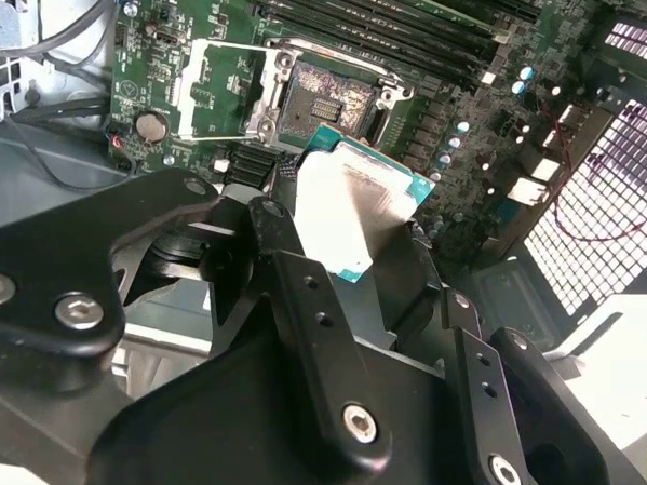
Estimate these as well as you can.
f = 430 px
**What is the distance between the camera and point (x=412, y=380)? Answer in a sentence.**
The distance between the camera and point (x=412, y=380) comes out to 8.5 centimeters.

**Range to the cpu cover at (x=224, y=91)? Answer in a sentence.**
The cpu cover at (x=224, y=91) appears at a camera distance of 28.6 centimeters.

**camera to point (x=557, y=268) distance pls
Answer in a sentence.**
In this image, the depth of point (x=557, y=268) is roughly 27.5 centimeters.

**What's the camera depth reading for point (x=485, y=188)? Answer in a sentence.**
From where the picture was taken, point (x=485, y=188) is about 32.4 centimeters away.

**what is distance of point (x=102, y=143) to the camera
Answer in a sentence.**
Relative to the camera, point (x=102, y=143) sits at a depth of 32.5 centimeters.

